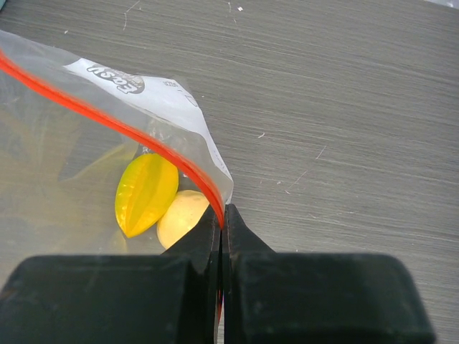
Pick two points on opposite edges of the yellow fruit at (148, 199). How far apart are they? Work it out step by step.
Actual size ~ 6.0 cm
Opposite edges: (120, 180), (166, 211)
Size in pixels = sqrt((166 - 120)**2 + (211 - 180)**2) = 55 px
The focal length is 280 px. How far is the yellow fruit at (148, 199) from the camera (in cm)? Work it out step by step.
Depth = focal length * actual size / size in pixels = 280 * 6.0 / 55 = 30.5 cm
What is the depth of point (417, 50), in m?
0.474
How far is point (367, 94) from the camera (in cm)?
44.5
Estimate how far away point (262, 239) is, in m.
0.382
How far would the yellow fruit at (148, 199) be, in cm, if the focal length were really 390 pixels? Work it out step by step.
Depth = focal length * actual size / size in pixels = 390 * 6.0 / 55 = 42.5 cm
